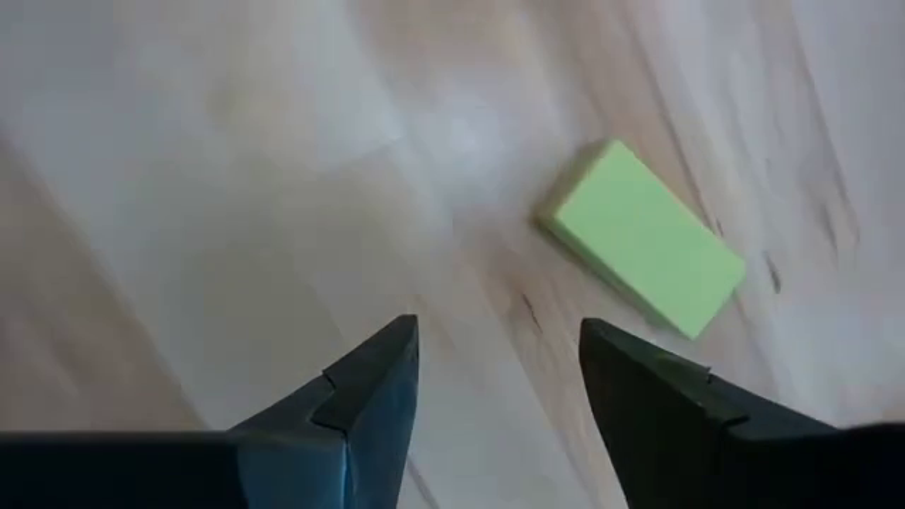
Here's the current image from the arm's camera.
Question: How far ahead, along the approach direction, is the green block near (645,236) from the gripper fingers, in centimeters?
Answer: 3.4 centimeters

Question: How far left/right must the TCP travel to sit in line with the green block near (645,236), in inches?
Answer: 1.8 inches right

